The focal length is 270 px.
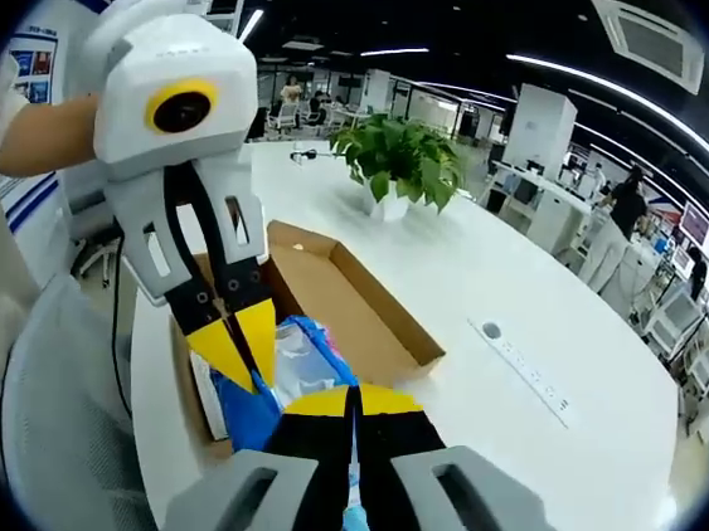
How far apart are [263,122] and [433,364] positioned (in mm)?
2930

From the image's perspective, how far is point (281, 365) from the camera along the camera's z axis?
0.14m

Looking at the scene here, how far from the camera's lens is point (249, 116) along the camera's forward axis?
0.10m

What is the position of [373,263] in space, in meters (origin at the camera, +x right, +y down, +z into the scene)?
(0.040, -0.004, 0.568)

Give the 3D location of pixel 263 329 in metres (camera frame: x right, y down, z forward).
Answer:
(-0.045, 0.032, 0.125)

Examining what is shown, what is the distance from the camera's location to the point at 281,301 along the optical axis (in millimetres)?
358

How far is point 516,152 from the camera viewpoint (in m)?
4.26

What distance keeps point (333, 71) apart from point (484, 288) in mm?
7099

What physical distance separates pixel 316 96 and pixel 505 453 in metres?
6.93

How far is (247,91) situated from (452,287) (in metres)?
0.53

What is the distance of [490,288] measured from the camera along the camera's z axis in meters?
0.56

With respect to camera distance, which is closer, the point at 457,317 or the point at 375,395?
the point at 375,395

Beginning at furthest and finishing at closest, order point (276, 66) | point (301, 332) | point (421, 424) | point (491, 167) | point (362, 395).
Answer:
1. point (276, 66)
2. point (491, 167)
3. point (301, 332)
4. point (362, 395)
5. point (421, 424)

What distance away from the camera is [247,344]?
0.395 ft

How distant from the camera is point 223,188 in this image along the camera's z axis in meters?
0.12

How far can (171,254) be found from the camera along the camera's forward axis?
103mm

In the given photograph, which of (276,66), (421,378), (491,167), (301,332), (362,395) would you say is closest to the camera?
(362,395)

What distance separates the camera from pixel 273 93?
5.41 meters

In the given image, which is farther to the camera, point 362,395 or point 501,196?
point 501,196

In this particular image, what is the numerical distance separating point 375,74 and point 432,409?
7.11 m

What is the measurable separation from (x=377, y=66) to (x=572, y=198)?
5.67 metres

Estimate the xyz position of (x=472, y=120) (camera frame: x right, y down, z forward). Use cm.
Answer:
(281.7, -348.2, 518.5)

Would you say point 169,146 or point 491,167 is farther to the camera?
point 491,167
